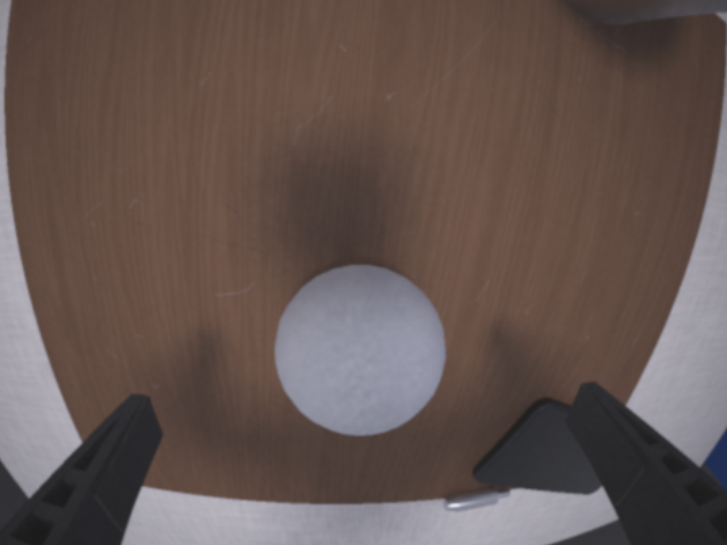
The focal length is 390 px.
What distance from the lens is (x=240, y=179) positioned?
0.419 feet

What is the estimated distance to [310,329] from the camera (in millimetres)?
104

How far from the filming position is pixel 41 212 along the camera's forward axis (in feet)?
0.392

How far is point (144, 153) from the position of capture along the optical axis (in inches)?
4.67

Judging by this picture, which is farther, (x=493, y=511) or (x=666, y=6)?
(x=493, y=511)

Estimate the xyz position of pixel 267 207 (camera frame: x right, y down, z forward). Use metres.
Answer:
(-0.034, -0.023, 0.133)

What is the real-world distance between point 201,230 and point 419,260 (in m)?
0.083

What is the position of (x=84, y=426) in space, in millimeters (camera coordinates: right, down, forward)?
(-157, 87, 165)

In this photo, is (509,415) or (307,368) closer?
(307,368)

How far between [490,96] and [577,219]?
0.066 meters

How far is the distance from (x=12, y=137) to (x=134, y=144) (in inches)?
2.50

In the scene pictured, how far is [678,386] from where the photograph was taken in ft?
0.695

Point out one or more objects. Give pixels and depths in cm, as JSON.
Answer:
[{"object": "phone", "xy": [539, 455], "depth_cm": 19.8}, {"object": "plug", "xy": [474, 499], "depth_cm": 20.7}, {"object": "ball", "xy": [360, 349], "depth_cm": 9.9}]

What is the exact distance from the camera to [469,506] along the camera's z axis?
0.205m

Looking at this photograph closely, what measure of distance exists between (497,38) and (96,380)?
23.1 centimetres

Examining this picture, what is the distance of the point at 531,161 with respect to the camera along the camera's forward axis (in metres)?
0.137

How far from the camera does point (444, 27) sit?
0.374ft

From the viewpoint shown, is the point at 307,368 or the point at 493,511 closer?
the point at 307,368
